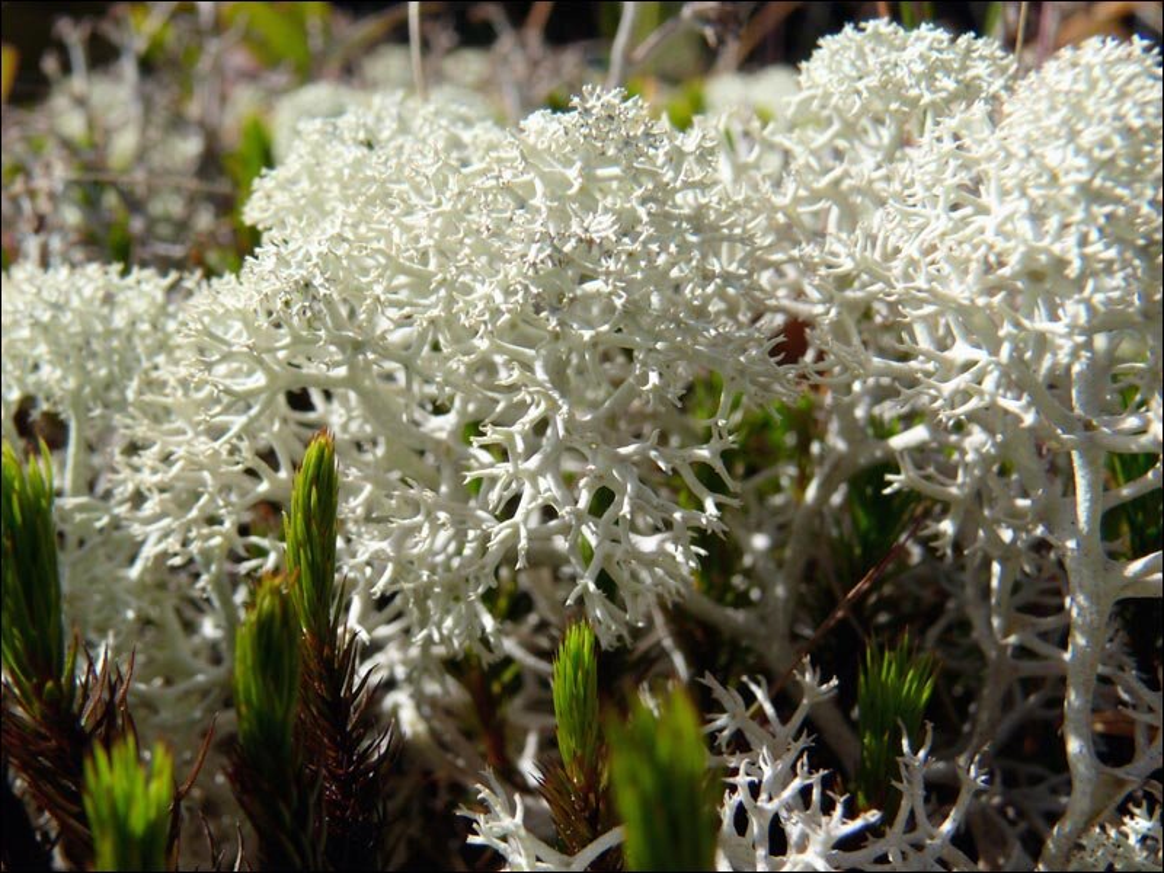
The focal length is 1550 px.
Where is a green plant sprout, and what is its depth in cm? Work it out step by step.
Position in the image: (315, 537)
Edges: (312, 633), (316, 434)
Span in the image = √((316 - 312)² + (633 - 434)²) = 199 px
True span ≈ 1.2 cm
Distance from the camera = focal length · true span / span in the image = 1550 · 1.2 / 199 = 9.3 cm
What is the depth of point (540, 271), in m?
0.100
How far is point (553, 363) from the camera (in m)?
0.104
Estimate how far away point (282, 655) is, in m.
0.085
